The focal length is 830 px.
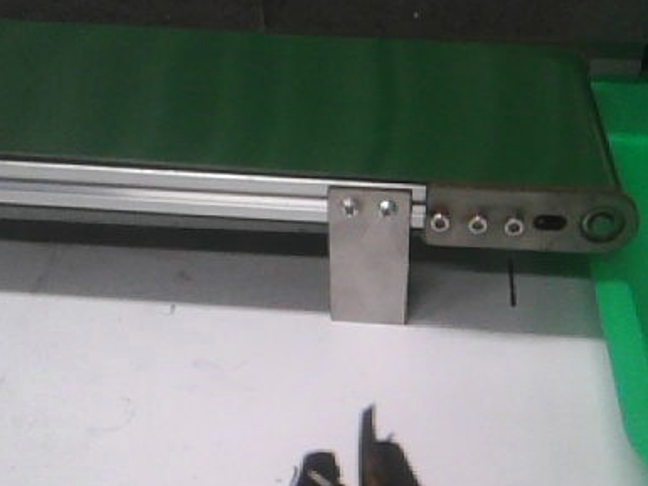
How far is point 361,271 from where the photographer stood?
13.78 inches

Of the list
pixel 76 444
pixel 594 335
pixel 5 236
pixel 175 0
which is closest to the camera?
pixel 76 444

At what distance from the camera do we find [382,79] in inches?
16.06

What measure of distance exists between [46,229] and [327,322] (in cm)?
16.2

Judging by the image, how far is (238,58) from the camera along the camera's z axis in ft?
1.41

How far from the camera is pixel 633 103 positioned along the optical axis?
498 millimetres

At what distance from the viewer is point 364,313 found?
1.187 feet

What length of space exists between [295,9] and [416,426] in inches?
11.10

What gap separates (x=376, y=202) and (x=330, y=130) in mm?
51

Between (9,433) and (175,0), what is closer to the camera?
(9,433)

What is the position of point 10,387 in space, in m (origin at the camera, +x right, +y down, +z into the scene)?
(-0.126, 0.059, 0.336)

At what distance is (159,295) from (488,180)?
0.16m

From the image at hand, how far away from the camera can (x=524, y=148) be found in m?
0.35

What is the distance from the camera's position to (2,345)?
0.36 meters

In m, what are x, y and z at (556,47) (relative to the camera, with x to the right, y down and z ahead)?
(0.120, -0.101, 0.434)

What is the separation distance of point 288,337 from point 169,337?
2.05 inches

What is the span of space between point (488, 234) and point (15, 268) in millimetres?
227

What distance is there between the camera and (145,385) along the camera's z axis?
336 mm

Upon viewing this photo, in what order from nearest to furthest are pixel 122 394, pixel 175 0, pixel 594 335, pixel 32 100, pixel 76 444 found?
pixel 76 444
pixel 122 394
pixel 594 335
pixel 32 100
pixel 175 0

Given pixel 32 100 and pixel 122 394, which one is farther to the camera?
pixel 32 100

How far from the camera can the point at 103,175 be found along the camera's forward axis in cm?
34.2

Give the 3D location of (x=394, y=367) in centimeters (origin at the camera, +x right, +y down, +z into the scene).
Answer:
(2.9, 5.2, 34.2)
